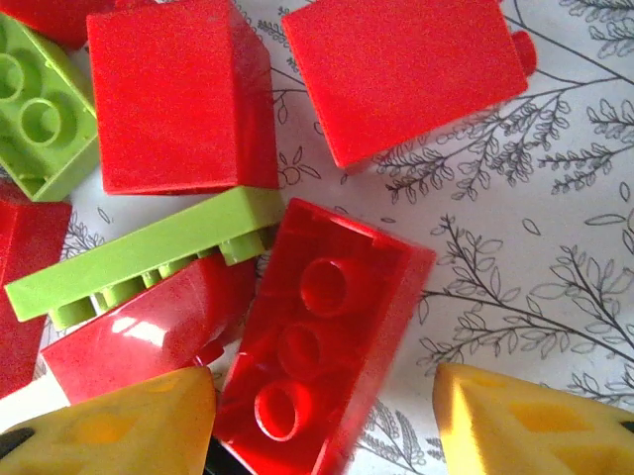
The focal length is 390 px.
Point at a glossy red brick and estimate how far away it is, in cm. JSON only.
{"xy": [139, 332], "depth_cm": 8.5}
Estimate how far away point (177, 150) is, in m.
0.080
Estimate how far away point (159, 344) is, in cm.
8.5
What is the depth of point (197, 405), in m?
0.082
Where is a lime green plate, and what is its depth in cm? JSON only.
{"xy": [139, 262], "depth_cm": 8.2}
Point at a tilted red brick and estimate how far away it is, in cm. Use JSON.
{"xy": [317, 376], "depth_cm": 8.3}
